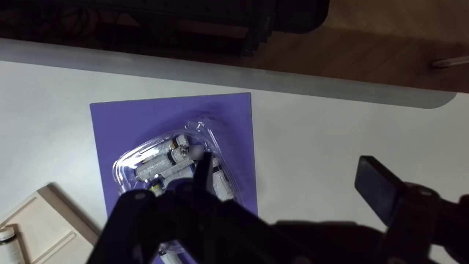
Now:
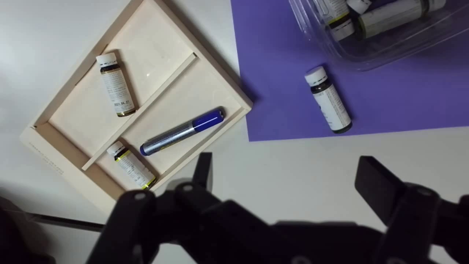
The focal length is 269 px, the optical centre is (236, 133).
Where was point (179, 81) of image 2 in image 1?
[64, 245]
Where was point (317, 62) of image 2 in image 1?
hidden
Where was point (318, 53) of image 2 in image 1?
hidden
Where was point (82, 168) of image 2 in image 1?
out of view
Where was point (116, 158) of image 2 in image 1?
out of view
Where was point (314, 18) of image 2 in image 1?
hidden
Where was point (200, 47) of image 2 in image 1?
[80, 226]
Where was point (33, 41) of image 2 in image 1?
out of view
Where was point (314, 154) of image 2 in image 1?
out of view
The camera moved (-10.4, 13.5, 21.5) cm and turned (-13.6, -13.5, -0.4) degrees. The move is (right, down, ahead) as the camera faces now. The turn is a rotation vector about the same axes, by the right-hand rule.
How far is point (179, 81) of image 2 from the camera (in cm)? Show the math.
Match in image 1: (64, 245)
Lens distortion: small
Corrected for the turn = (64, 245) rotated by (13.6, 13.5, 0.4) degrees = (150, 167)
Shift in y = 167 - 81 = 86 px
Pixels from centre = 167 - 133 = 34 px
Depth = (focal length * move down - pixels from centre * move ahead) / shift = (269 * 13.5 - 34 * 21.5) / 86 = (3631.5 - 731) / 86 = 2900.5 / 86 = 33.7 cm
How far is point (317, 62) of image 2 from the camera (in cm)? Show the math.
Match in image 1: hidden, so can't triangulate
Depth ≈ 30.6 cm
